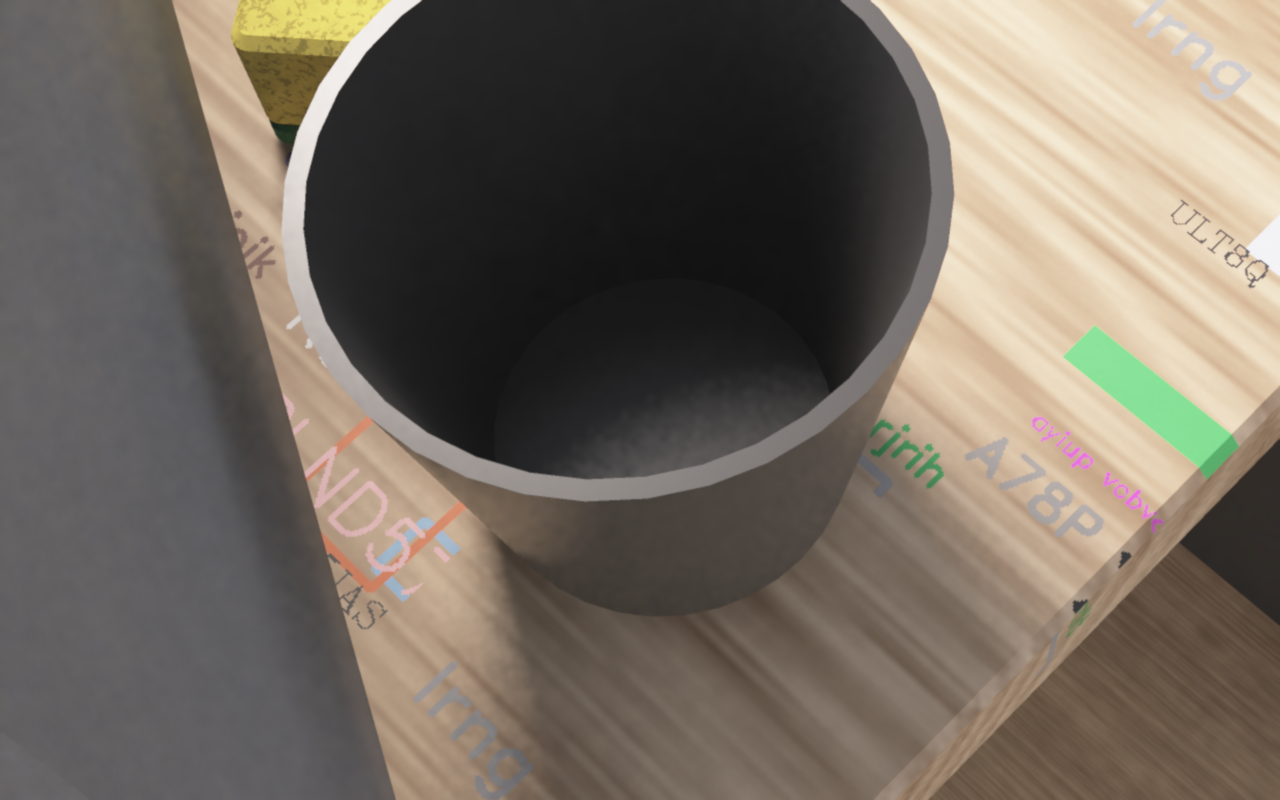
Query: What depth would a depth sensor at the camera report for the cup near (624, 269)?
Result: The camera is 37.5 centimeters from the cup near (624, 269).
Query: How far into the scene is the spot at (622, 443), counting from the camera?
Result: Somewhere near 36.6 centimeters.
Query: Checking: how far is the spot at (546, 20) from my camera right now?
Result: Approximately 32.3 centimeters.
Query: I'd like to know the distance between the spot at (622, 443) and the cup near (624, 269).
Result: Estimated: 3.2 centimeters.
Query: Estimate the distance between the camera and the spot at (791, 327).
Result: 37.2 centimeters from the camera.
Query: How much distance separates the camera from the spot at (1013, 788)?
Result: Roughly 116.1 centimeters from the viewpoint.
